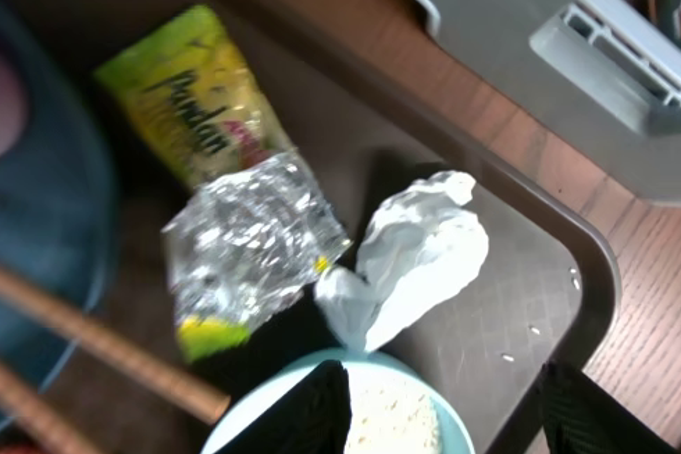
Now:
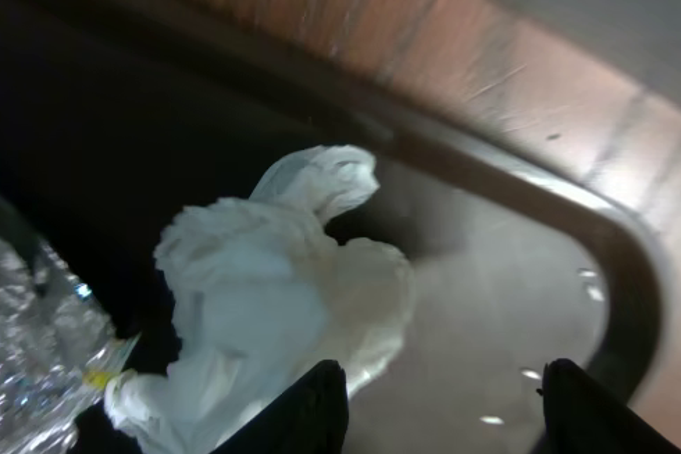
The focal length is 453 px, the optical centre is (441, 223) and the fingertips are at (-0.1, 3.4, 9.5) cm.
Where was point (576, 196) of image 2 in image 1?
[575, 221]
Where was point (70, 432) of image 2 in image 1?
[299, 292]
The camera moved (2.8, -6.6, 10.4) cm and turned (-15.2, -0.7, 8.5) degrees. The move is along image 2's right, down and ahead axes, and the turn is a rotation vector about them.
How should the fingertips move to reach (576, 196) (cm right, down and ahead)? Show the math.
Same point in image 1: (575, 221)
Lens distortion: small
Without the rotation = (575, 221) rotated by (15.2, 0.7, -8.5) degrees = (576, 76)
Disparity in y = 76 − 196 = -120 px
Pixels from centre = 76 − 223 = -147 px
Depth = (focal length × move down − pixels from centre × move ahead) ÷ disparity = (453 × (-6.6) − (-147) × 10.4) ÷ (-120) = (-2989.8 − (-1528.8)) ÷ (-120) = -1461 ÷ (-120) = 12.2 cm
Right of the camera = (x − centre x) × depth ÷ focal length = (576 − 441) × 12.2 ÷ 453 = 3.6 cm
Down from the camera = (y − centre y) × depth ÷ focal length = (196 − 223) × 12.2 ÷ 453 = -0.7 cm
From the fingertips = (right, down, depth) − fingertips = (3.6, -0.7, 12.2) − (-0.1, 3.4, 9.5) = (3.7, -4.1, 2.7) cm
Between the fingers? no
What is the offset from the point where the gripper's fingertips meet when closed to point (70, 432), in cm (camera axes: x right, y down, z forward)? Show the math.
Same point in image 1: (299, 292)
Lens distortion: small
Without the rotation = (299, 292) rotated by (15.2, 0.7, -8.5) degrees = (309, 191)
Disparity in y = 191 − 432 = -241 px
Pixels from centre = 191 − 223 = -32 px
Depth = (focal length × move down − pixels from centre × move ahead) ÷ disparity = (453 × (-6.6) − (-32) × 10.4) ÷ (-241) = (-2989.8 − (-332.8)) ÷ (-241) = -2657 ÷ (-241) = 11.0 cm
Right of the camera ≈ -9.1 cm
Down from the camera ≈ 5.2 cm
From the fingertips = (right, down, depth) − fingertips = (-9.1, 5.2, 11.0) − (-0.1, 3.4, 9.5) = (-9.0, 1.8, 1.5) cm
Between the fingers? no
